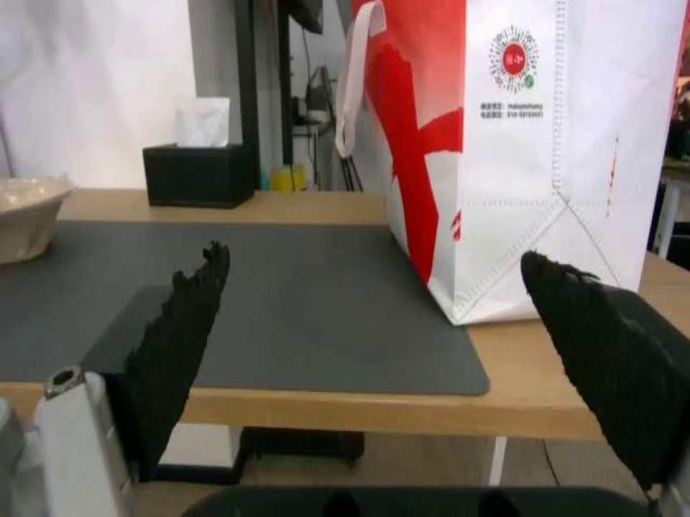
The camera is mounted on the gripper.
Quick check: how far is the takeout bag at 547,143 from the beige pulp bowl at 24,216, in cm? A rough figure will do. Digits only.

61

Quick check: how far is the surface at 128,76 from the surface at 453,424, in cm? A rough figure will do. Digits only.

96

Quick check: how far is the surface at 445,244 from the surface at 254,248, in cm? A rough figure will do. Digits only.

31

Quick check: how far is the surface at 471,92 from the surface at 283,268, in cm? A rough figure will do. Digits only.

28

how far away is the beige pulp bowl at 24,216 from the camera in this shot
(in cm) A rough figure will do. Digits only.

44

Find the distance between the takeout bag at 547,143 and the camera. (in cm) A rough figure will do. Digits only.

32

Looking at this photo, what's the depth of the surface at 453,424, in cm? A rough figure will do. Digits only.

28

Need to know the nearer one: the surface at 283,268 or the surface at 644,169.

surface at 644,169

